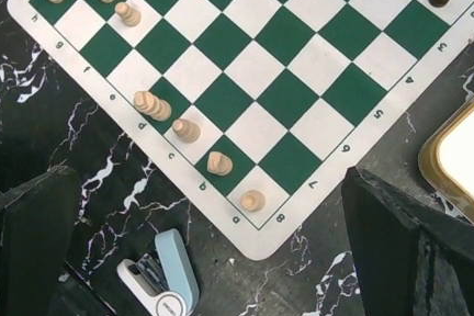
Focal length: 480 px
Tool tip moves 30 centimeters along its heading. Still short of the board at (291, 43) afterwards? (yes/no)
No.
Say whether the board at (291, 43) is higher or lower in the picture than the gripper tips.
Higher.
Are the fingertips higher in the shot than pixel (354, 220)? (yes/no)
Yes.
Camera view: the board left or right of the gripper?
Right.
